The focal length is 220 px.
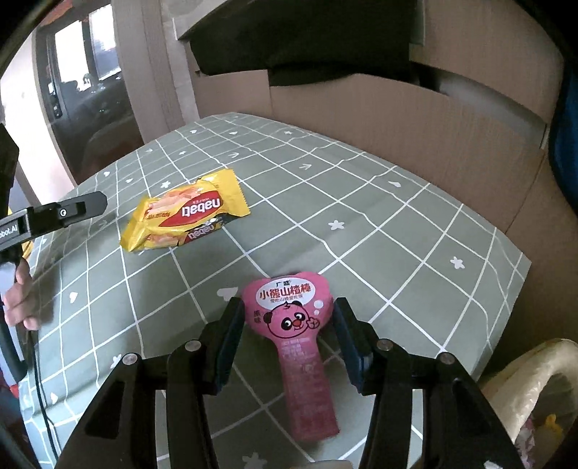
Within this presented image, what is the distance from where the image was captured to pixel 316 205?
196mm

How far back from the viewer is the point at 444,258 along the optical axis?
0.146 m

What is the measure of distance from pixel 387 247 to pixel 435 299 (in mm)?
56

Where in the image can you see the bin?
(535, 382)

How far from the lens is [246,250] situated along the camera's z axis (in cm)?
16.5

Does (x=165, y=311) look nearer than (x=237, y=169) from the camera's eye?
Yes

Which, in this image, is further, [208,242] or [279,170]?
[279,170]

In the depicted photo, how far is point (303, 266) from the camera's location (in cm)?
15.2

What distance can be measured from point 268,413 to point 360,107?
0.324 m

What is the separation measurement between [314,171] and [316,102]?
150 mm

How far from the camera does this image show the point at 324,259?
0.509ft

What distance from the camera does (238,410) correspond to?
0.092 m

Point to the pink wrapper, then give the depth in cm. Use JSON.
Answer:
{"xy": [294, 343], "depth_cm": 10.0}

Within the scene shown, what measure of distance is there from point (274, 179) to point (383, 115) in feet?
0.523

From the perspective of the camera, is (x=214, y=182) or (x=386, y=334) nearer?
(x=386, y=334)

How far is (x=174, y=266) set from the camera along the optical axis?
0.519ft

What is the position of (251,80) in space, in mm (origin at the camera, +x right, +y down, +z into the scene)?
(-75, -347, 371)

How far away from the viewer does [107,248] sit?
176 millimetres

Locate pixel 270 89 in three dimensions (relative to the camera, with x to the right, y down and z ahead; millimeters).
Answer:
(-33, -297, 348)
